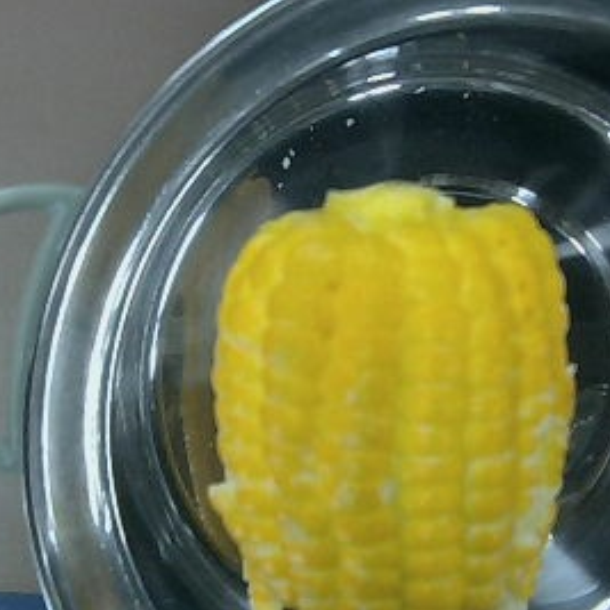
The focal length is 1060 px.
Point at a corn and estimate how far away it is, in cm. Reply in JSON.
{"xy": [391, 375], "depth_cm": 14.2}
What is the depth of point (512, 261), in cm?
14.8
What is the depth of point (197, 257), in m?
0.299
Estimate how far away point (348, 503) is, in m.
0.143
